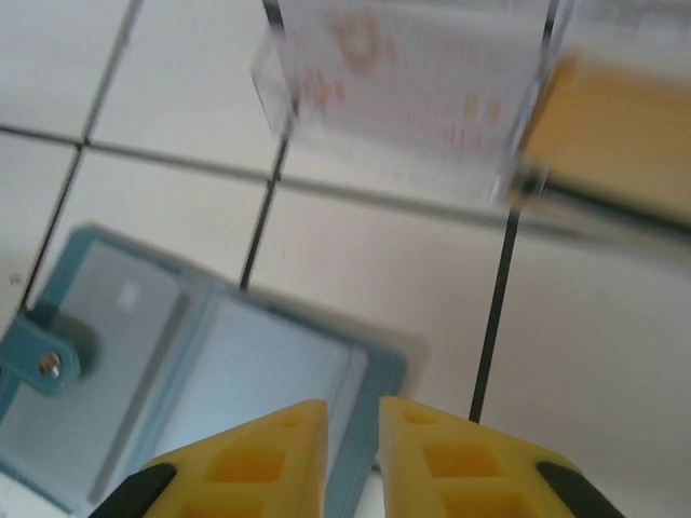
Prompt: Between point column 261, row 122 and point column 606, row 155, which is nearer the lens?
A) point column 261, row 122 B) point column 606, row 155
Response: B

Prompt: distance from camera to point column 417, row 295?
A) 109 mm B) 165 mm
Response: B

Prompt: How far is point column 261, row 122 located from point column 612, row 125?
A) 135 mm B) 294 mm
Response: A

